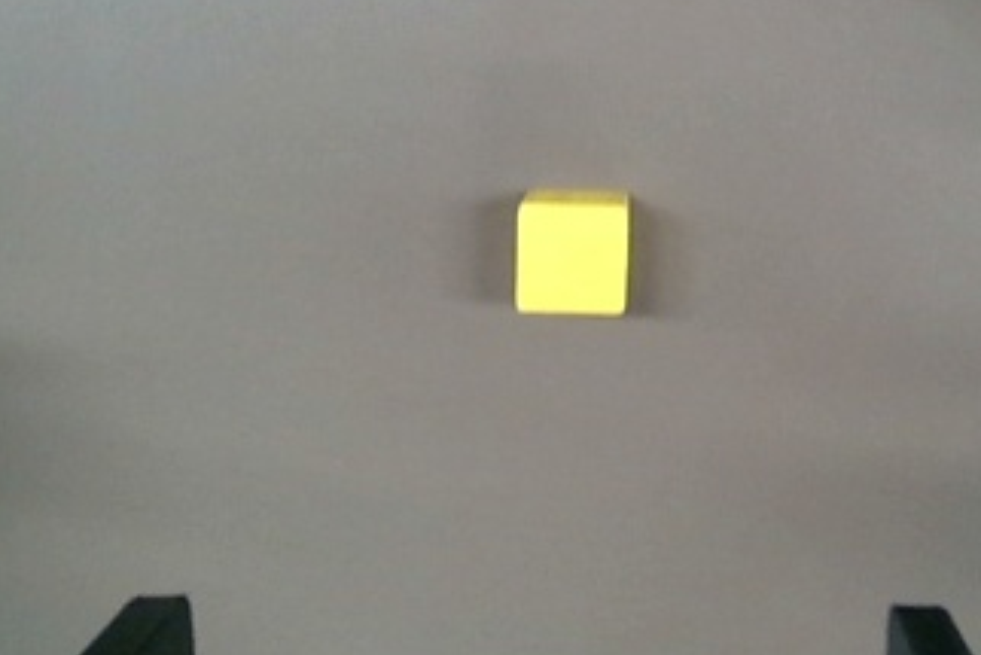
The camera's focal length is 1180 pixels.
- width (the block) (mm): 54
